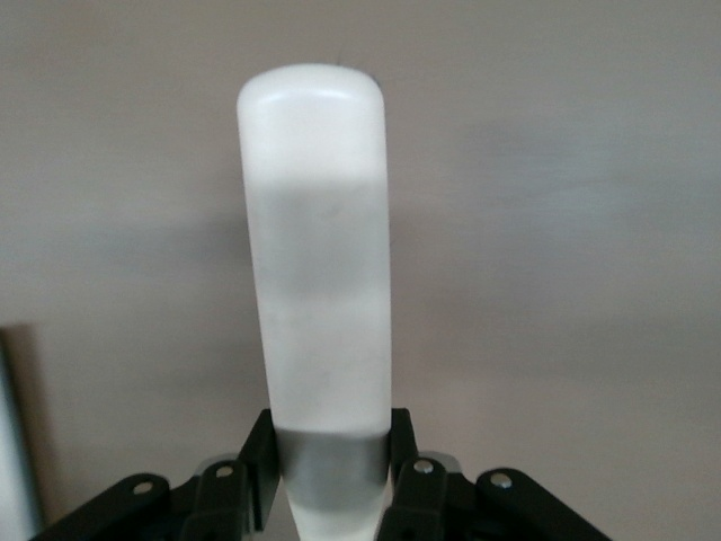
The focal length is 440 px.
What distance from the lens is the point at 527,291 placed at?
0.859 ft

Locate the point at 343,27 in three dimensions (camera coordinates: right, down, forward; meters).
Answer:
(-0.012, -0.142, 0.252)

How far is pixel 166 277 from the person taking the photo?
0.938 ft

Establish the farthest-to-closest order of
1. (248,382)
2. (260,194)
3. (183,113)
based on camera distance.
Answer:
(248,382)
(183,113)
(260,194)

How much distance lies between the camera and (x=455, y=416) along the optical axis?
0.278 meters

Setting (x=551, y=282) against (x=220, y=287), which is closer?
(x=551, y=282)

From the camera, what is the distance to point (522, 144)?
25.0 centimetres

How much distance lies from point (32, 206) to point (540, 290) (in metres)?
0.334

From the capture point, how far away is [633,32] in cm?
23.6

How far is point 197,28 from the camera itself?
0.856 ft

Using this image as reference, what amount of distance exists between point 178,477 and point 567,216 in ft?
1.019

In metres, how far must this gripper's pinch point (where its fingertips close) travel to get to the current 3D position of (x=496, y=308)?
0.142

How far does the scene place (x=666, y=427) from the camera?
0.868 ft

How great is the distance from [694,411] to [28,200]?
0.446m

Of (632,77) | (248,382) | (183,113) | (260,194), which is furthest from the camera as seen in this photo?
(248,382)

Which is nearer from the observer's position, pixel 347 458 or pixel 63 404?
pixel 347 458

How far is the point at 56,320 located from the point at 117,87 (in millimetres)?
163

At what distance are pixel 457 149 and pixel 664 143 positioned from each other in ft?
0.374

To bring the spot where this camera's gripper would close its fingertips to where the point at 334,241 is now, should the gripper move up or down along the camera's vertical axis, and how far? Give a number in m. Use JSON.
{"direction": "up", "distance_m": 0.068}

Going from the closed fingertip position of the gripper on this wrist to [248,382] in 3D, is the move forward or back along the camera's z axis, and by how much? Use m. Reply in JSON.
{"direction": "forward", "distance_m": 0.126}

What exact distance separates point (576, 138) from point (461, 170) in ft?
0.218

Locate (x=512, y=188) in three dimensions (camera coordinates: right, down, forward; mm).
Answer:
(87, -49, 255)

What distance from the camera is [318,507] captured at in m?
0.138

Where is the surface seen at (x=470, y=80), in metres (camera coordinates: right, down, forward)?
(0.061, -0.110, 0.248)

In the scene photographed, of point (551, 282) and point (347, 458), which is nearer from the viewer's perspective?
point (347, 458)

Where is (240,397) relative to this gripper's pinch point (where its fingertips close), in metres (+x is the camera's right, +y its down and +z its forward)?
(-0.072, 0.024, 0.128)

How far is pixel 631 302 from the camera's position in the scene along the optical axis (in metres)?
0.256
